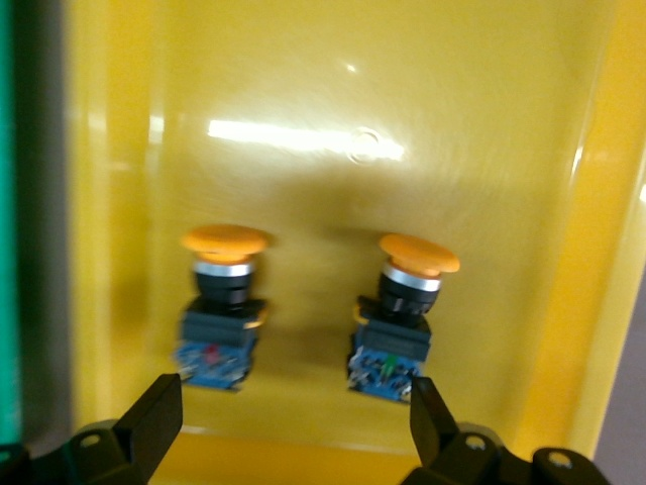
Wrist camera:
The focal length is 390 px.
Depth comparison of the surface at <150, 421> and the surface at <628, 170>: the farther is the surface at <628, 170>.
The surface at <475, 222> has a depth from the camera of 205 mm.
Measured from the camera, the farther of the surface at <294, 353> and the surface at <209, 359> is the surface at <294, 353>.
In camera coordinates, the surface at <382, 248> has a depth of 209 mm.
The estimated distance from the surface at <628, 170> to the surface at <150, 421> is 224 mm.
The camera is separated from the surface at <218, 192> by 205 mm.
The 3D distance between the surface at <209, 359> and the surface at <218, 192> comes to 85 mm.
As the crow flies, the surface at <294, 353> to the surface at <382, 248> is 77 mm.
